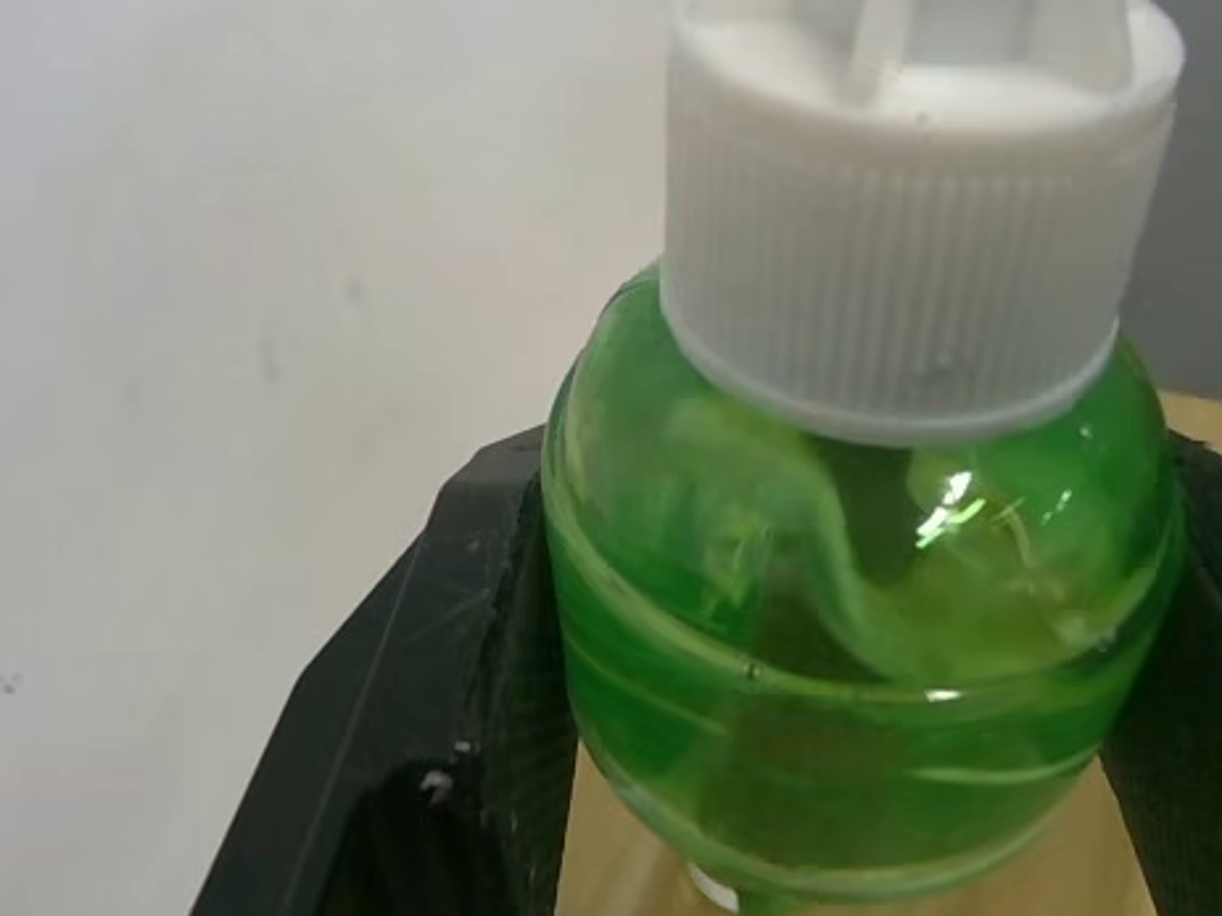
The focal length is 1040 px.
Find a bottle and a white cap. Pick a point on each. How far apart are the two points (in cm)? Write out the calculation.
Bottle: pixel (848, 582), depth ~ 6.0 cm
White cap: pixel (925, 67), depth ~ 5.6 cm
Gap across the image ~ 2.9 cm
Depth gap = 6.0 - 5.6 = 0.4 cm
Distance = sqrt(gap across the image**2 + depth gap**2) = sqrt(2.9**2 + 0.4**2) = 2.9 cm
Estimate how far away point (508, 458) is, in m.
0.076
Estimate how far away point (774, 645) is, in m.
0.061
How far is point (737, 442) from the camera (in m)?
0.061
